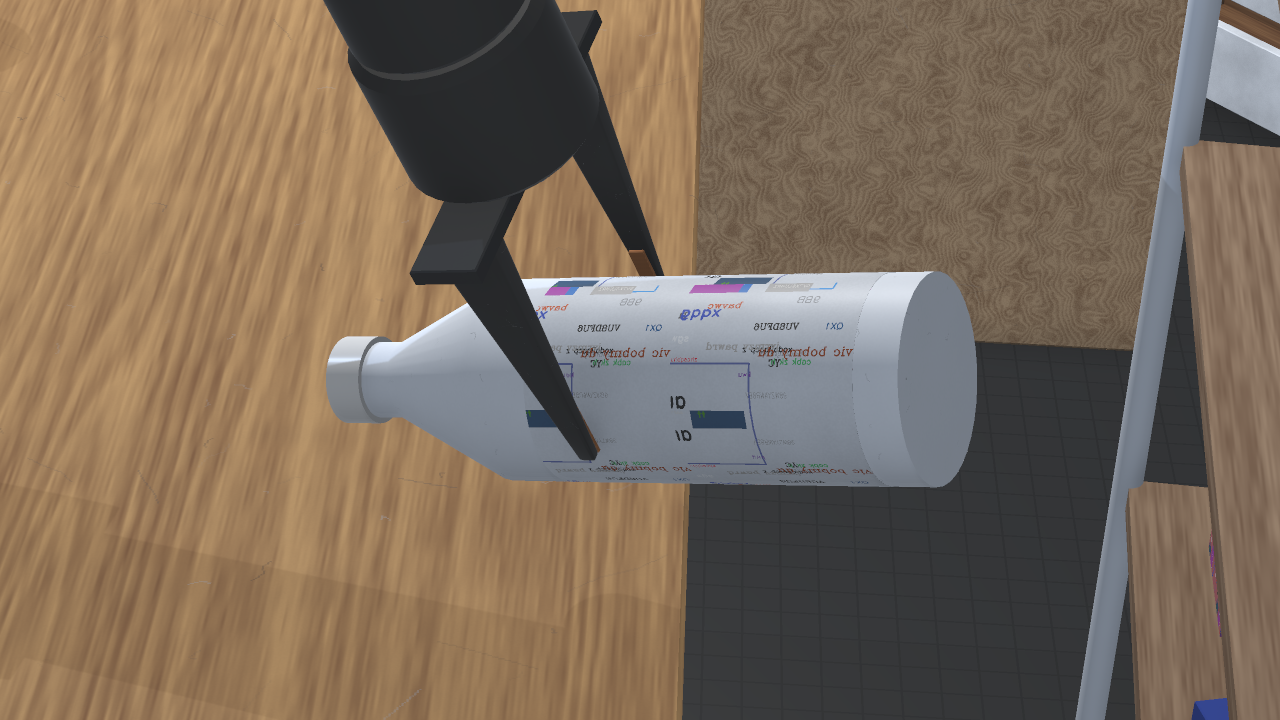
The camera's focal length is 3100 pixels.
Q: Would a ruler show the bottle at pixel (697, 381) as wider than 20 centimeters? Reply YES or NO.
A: NO
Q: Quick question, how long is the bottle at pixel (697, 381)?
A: 22.4 centimeters
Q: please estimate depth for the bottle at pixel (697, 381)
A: 97.4 centimeters
